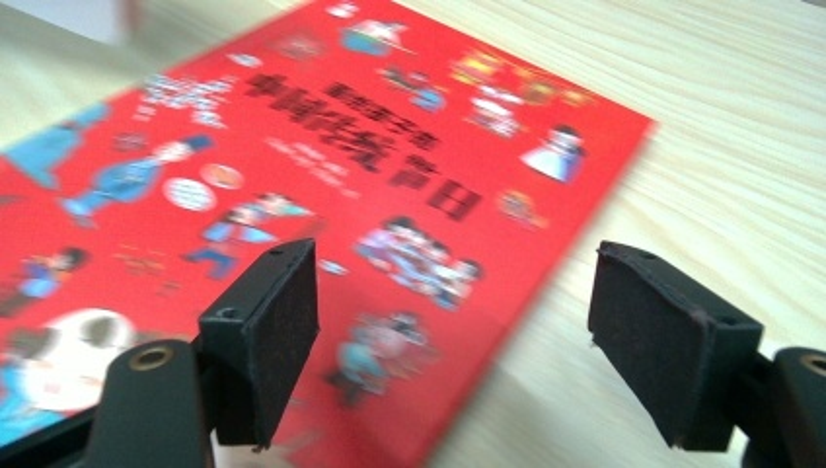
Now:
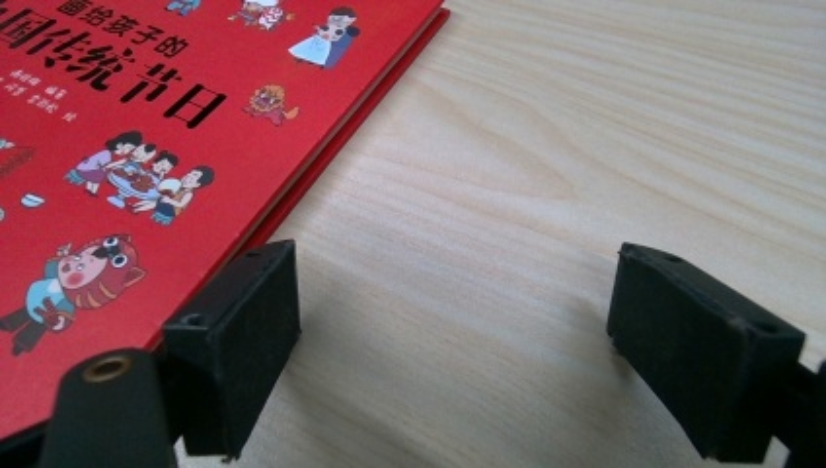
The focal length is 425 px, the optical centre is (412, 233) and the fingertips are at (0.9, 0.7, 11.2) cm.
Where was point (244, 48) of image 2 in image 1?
[486, 152]
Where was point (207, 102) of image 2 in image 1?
[464, 198]
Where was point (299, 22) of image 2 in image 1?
[529, 134]
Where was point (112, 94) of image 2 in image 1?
[383, 178]
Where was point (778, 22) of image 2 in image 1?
out of view
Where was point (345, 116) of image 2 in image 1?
[580, 229]
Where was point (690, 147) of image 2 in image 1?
out of view
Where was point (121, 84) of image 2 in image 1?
[390, 170]
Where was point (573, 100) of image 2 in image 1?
[767, 240]
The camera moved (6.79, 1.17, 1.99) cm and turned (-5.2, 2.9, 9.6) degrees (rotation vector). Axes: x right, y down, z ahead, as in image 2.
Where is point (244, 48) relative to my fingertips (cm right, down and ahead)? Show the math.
In image 1: (486, 152)
Lens distortion: small
Corrected for the turn = (486, 152) rotated by (5.2, -2.9, -9.6) degrees = (448, 102)
Disparity in x = 448 - 244 = 204 px
Pixels from centre = 448 - 412 = 36 px
Depth = (focal length · move right - pixels from centre · move ahead) / disparity = (425 · 6.79 - 36 · 1.99) / 204 = (2885.75 - 71.64) / 204 = 2814.11 / 204 = 13.8 cm
Right of the camera = (x - centre x) · depth / focal length = (244 - 412) · 13.8 / 425 = -5.5 cm
Down from the camera = (y - centre y) · depth / focal length = (48 - 233) · 13.8 / 425 = -6.0 cm
From the fingertips = (right, down, depth) - fingertips = (-5.5, -6.0, 13.8) - (0.9, 0.7, 11.2) = (-6.4, -6.7, 2.6) cm
If I closed now, would that point be between the fingertips? no
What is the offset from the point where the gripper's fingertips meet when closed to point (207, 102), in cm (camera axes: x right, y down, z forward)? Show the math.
In image 1: (464, 198)
Lens distortion: small
Corrected for the turn = (464, 198) rotated by (5.2, -2.9, -9.6) degrees = (433, 153)
Disparity in x = 433 - 207 = 226 px
Pixels from centre = 433 - 412 = 21 px
Depth = (focal length · move right - pixels from centre · move ahead) / disparity = (425 · 6.79 - 21 · 1.99) / 226 = (2885.75 - 41.79) / 226 = 2843.96 / 226 = 12.6 cm
Right of the camera = (x - centre x) · depth / focal length = (207 - 412) · 12.6 / 425 = -6.1 cm
Down from the camera = (y - centre y) · depth / focal length = (102 - 233) · 12.6 / 425 = -3.9 cm
From the fingertips = (right, down, depth) - fingertips = (-6.1, -3.9, 12.6) - (0.9, 0.7, 11.2) = (-7.0, -4.6, 1.4) cm
If I closed now, would that point be between the fingertips? no
